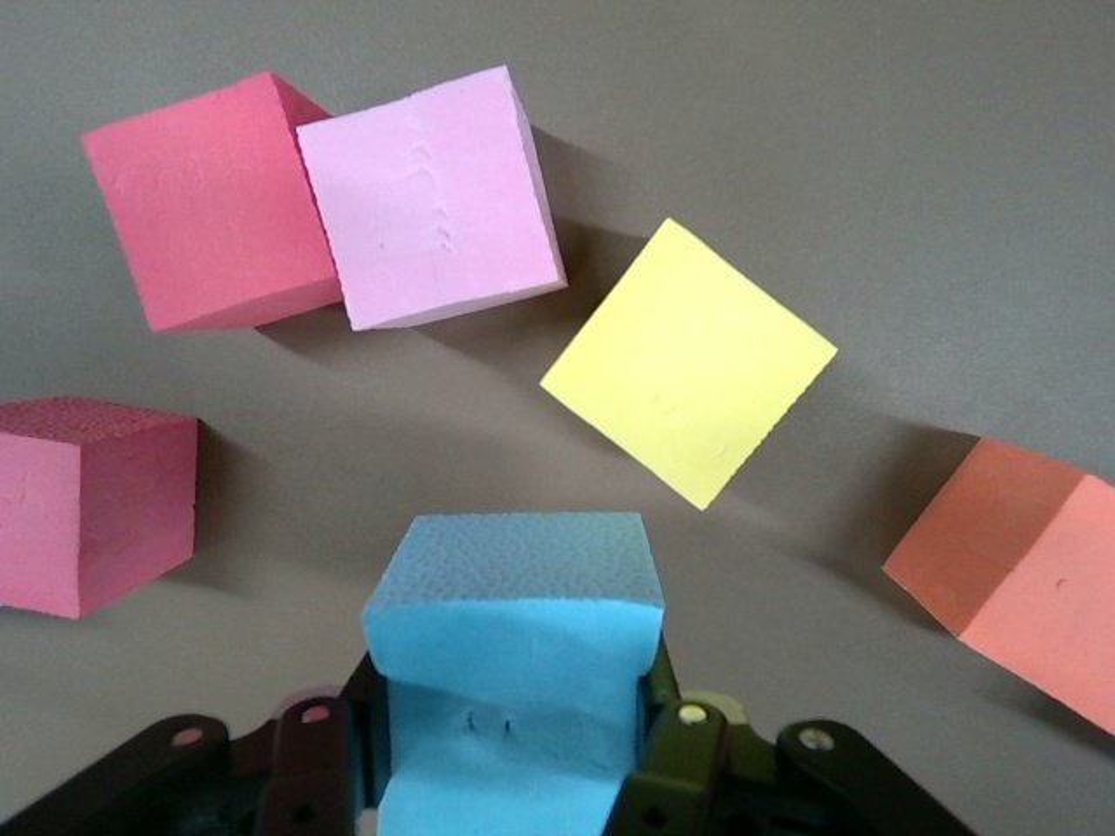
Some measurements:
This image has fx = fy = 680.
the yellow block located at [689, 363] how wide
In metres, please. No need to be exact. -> 0.06 metres or so.
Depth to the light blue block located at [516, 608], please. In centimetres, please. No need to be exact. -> Approximately 13 centimetres.
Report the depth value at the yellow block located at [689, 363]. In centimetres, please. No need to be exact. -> Roughly 19 centimetres from the viewpoint.
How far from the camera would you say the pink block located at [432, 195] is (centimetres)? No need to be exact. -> About 19 centimetres from the camera.
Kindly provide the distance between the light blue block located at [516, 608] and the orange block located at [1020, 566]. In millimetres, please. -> 160 millimetres
